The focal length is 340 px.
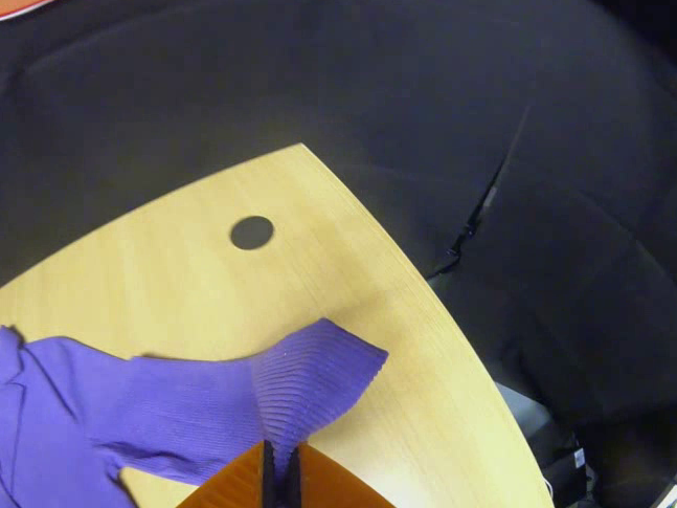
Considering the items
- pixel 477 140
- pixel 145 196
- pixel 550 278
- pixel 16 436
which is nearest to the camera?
pixel 16 436

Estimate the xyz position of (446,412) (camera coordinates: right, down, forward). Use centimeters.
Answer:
(11.0, 16.2, 27.8)

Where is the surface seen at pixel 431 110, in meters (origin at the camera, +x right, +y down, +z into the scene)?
(0.156, -0.260, 0.478)

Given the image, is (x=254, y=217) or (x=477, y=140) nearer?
(x=254, y=217)

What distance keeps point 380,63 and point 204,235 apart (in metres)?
0.34

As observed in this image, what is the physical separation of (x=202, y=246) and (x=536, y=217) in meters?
0.65

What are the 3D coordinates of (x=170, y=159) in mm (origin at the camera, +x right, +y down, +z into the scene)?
(-202, -143, 373)

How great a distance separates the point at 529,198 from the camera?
621 millimetres

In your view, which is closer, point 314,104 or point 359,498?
point 359,498

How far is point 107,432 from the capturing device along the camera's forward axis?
23.3 centimetres

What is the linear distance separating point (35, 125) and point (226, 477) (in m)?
0.36

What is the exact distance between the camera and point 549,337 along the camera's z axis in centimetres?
75.7

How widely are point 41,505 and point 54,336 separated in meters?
0.25

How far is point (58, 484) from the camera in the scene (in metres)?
0.17

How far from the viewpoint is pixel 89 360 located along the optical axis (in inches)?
11.08

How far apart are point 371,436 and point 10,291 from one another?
1.854 feet

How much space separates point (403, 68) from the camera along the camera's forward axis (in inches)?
15.18

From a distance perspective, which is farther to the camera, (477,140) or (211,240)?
(477,140)

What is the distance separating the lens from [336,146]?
19.76 inches

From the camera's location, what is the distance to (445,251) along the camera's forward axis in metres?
0.91

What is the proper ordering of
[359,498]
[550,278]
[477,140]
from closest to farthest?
[359,498], [477,140], [550,278]

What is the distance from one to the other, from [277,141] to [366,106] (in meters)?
0.14

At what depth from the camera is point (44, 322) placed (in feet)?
1.03
